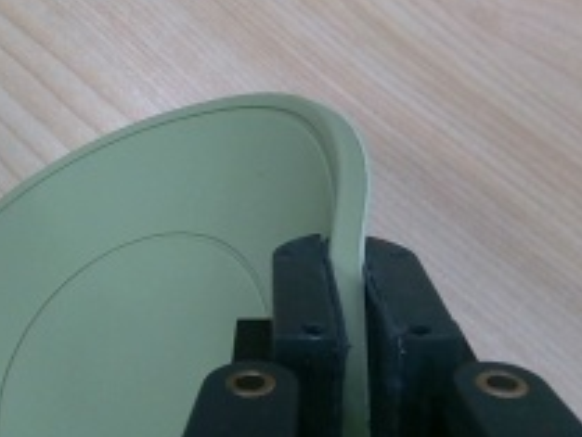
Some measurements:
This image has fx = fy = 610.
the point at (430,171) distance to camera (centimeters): 18.6
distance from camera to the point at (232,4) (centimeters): 22.2
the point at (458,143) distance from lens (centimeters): 18.9
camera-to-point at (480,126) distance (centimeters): 19.1
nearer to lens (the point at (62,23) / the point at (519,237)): point at (519,237)
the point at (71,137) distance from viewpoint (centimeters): 20.5
